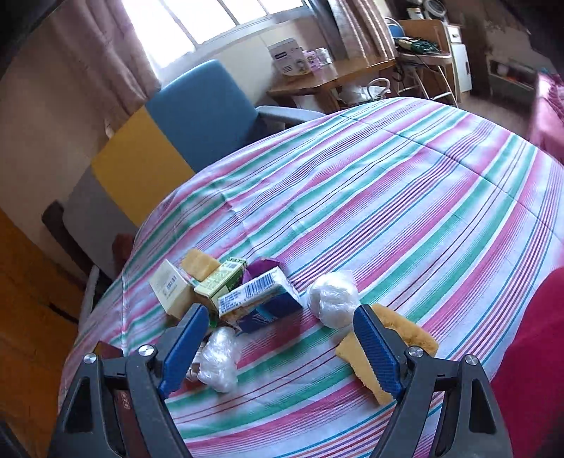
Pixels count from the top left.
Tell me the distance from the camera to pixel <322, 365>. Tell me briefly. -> Around 17.7 cm.
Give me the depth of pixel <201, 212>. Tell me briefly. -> Roughly 40.9 cm from the viewpoint.
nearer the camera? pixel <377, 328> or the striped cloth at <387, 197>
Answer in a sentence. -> That's pixel <377, 328>.
